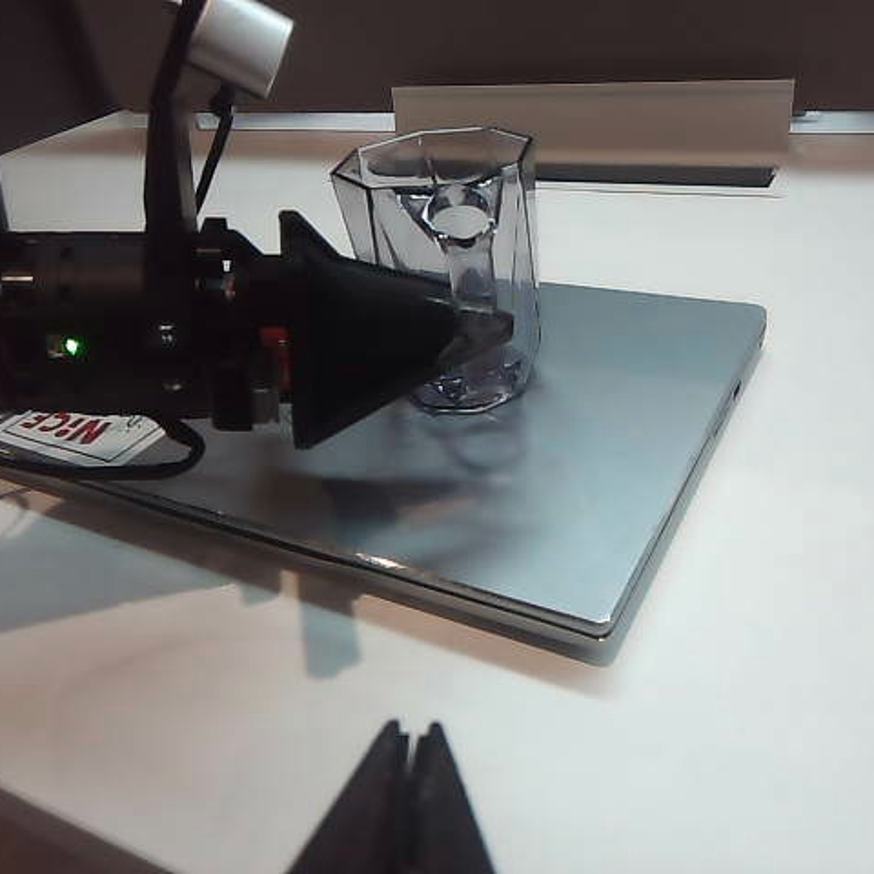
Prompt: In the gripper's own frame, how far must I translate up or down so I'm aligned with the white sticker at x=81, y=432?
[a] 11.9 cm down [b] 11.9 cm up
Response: [a]

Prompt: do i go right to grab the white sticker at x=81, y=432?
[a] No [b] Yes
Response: [a]

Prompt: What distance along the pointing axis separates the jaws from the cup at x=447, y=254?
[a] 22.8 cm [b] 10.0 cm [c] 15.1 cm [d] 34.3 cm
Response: [a]

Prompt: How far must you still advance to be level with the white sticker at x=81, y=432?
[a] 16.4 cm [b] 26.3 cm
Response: [b]

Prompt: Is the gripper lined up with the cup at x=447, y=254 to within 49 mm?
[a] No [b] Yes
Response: [b]

